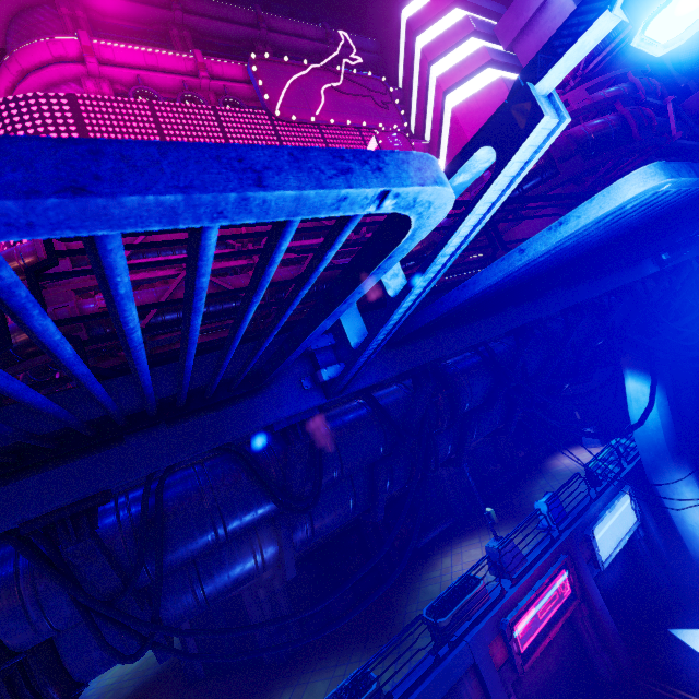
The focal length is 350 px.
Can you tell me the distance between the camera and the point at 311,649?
1277cm

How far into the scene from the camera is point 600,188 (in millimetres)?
15508

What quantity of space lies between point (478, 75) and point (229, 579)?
30138mm

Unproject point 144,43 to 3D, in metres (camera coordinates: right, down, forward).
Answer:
(-11.17, -16.71, 19.06)

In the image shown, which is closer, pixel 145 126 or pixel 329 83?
pixel 145 126

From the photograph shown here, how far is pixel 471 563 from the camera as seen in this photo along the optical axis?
551 inches

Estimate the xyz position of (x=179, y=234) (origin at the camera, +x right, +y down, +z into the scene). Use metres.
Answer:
(-6.37, -4.32, 13.10)

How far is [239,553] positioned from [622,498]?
1629cm

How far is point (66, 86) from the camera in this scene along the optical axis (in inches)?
643

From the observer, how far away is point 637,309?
25.3ft

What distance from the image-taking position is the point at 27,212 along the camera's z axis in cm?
43

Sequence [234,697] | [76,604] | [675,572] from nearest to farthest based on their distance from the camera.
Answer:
[76,604] < [234,697] < [675,572]

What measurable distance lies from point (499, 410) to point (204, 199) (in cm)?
718

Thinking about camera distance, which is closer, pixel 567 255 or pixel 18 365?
pixel 567 255

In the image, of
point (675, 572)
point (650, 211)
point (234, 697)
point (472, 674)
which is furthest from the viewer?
point (675, 572)

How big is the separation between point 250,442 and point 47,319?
3308 mm

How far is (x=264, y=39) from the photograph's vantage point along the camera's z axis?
22.5 m

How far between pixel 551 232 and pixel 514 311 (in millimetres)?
2798

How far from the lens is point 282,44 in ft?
76.2

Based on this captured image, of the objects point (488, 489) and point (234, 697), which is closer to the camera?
point (234, 697)

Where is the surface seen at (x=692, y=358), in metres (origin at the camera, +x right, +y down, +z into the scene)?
(17.60, 0.48, 17.91)

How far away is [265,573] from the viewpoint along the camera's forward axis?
12.8 m

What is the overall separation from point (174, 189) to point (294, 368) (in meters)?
2.45
